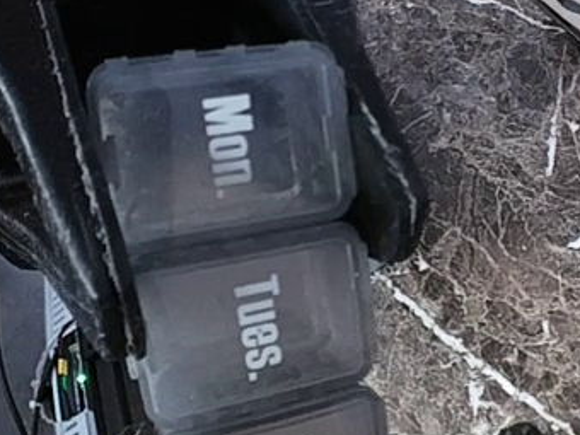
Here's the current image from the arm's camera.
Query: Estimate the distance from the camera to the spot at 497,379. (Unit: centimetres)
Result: 31.0
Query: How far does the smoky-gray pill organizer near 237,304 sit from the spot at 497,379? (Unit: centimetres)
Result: 26.7
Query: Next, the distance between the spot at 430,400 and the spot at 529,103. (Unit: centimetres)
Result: 21.7
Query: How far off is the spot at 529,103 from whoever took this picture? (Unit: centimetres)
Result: 38.7
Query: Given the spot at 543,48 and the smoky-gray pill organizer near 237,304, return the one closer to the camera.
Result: smoky-gray pill organizer near 237,304
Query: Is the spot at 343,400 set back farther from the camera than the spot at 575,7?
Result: no
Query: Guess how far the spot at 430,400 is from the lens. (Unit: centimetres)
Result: 32.7
